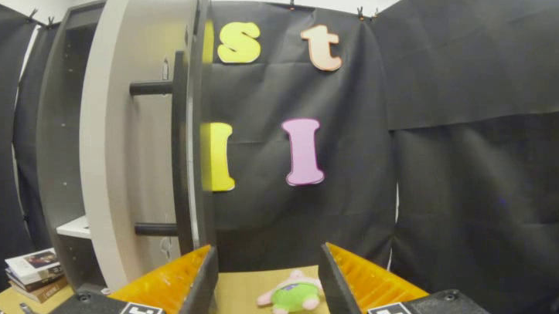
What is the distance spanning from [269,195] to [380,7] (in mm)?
1306

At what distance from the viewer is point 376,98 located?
1053 millimetres

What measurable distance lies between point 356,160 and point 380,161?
0.378ft

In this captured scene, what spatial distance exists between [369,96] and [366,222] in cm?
65.8

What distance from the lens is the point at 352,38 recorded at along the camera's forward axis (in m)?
1.07

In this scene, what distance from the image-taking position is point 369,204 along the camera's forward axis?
1055mm

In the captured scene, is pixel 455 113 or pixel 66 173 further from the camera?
pixel 455 113

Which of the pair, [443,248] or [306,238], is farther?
[306,238]

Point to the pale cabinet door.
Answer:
[121,124]

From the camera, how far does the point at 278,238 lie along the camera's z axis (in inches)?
40.61

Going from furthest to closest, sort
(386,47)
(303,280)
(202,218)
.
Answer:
(386,47) → (303,280) → (202,218)

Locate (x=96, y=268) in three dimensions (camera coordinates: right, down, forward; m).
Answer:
(-0.537, 0.385, 0.514)

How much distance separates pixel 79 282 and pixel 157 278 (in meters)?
0.64

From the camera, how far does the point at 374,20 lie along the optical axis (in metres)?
1.04

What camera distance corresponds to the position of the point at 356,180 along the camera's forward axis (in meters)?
1.05

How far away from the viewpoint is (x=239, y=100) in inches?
41.26

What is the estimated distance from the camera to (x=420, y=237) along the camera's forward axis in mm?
874

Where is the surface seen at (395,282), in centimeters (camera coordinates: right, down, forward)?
(5.5, 6.6, 9.3)
